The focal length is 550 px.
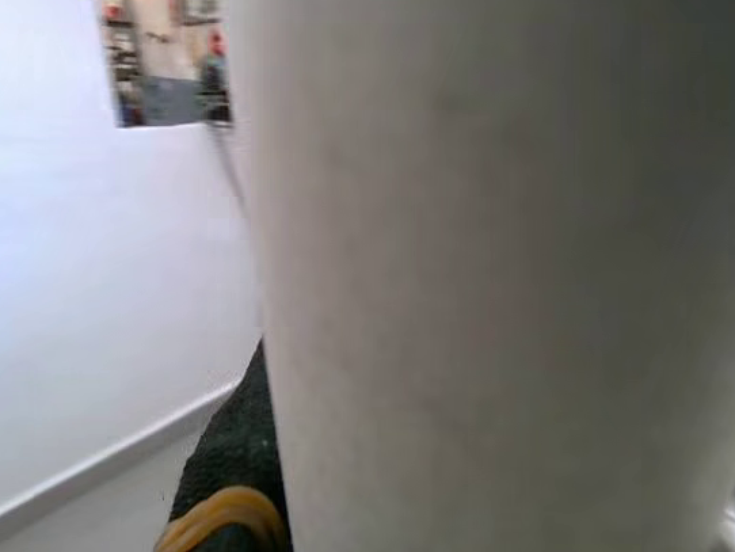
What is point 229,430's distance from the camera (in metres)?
0.077

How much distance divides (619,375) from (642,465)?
1.1 centimetres

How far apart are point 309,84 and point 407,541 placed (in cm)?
5.0

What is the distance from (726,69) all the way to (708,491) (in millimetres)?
45

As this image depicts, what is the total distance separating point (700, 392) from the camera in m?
0.056

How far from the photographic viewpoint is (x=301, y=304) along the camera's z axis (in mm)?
61

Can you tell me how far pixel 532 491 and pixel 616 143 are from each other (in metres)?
0.037

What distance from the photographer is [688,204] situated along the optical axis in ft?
0.164

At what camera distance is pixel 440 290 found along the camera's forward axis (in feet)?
0.180

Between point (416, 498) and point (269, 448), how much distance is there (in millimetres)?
23

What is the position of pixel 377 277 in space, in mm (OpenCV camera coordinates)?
(1, 0, 56)

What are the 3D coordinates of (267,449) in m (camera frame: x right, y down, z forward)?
(-0.013, 0.023, 0.073)

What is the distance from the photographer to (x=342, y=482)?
0.063 m

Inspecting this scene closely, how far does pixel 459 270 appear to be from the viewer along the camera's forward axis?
0.178 ft

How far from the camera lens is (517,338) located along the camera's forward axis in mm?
55

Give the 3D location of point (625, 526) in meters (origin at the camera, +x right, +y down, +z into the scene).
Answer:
(0.028, 0.027, 0.060)

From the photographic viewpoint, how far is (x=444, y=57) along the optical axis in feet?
0.160

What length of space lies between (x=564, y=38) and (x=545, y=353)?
0.098ft
